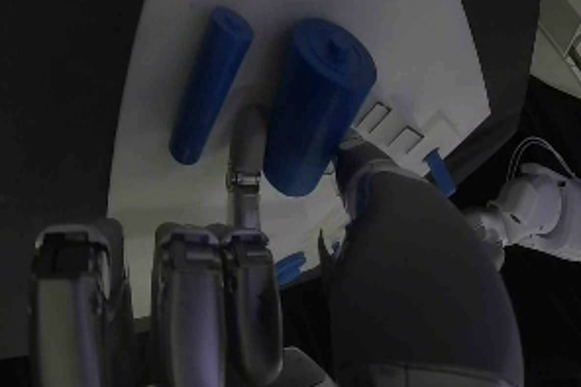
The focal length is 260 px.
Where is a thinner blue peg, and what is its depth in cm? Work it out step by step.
Location: (207, 79)
Edges: (180, 161), (236, 14)
Size in the image = sqrt((236 - 180)^2 + (161 - 14)^2) = 157 px
Actual size: about 4.7 cm
Distance = focal length * actual size / size in the image = 260 * 4.7 / 157 = 7.8 cm
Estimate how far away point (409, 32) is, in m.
0.112
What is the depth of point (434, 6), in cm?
10.4
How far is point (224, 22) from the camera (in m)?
0.068
